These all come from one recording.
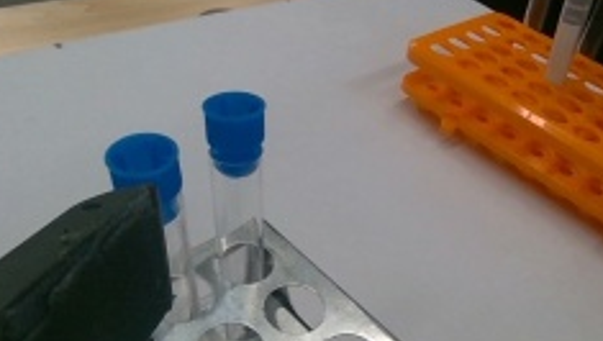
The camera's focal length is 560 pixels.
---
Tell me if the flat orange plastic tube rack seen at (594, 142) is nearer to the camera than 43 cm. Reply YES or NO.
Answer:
YES.
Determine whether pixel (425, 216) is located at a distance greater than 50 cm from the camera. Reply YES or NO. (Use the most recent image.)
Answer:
NO.
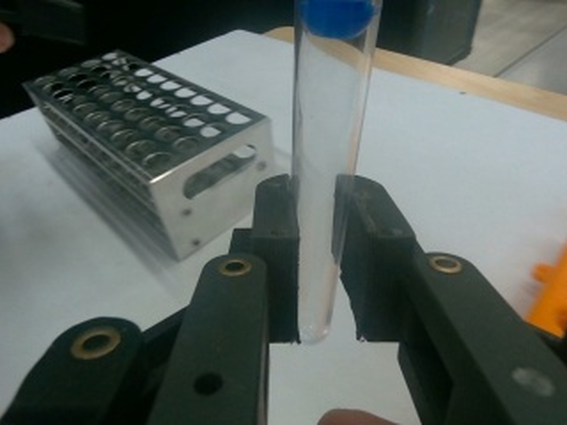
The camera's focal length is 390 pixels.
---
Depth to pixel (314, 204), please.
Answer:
8.1 cm.
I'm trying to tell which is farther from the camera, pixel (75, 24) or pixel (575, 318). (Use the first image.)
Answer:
Pixel (75, 24).
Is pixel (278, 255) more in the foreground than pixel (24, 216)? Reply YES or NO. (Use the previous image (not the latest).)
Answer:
YES.
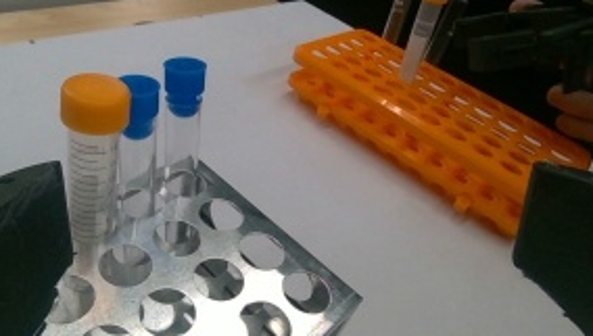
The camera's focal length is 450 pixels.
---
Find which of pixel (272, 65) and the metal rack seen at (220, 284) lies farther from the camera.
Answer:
Pixel (272, 65).
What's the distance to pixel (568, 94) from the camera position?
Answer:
36.9 cm.
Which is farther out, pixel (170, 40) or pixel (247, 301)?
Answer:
Pixel (170, 40).
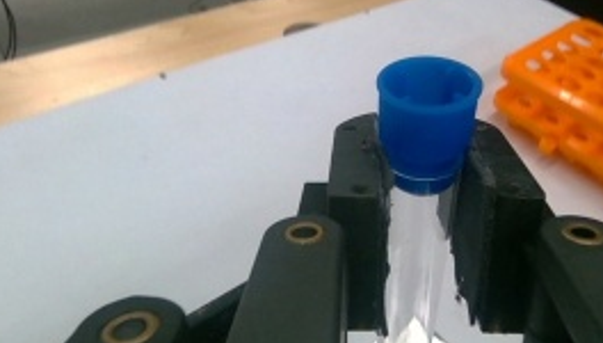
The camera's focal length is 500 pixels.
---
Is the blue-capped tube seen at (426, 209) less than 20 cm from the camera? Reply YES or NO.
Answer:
YES.
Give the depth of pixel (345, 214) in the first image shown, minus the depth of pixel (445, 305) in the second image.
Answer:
24.9 cm.
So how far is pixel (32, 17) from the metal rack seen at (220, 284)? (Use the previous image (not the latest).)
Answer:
43.8 cm.
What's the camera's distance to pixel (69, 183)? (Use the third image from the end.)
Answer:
36.9 cm.
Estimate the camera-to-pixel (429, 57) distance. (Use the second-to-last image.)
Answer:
45.0 cm.
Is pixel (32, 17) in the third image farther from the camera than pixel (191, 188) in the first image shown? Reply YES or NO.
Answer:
YES.
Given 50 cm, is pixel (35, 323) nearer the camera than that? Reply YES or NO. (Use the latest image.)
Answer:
YES.
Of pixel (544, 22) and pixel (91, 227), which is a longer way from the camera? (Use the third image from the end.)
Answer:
Pixel (544, 22).
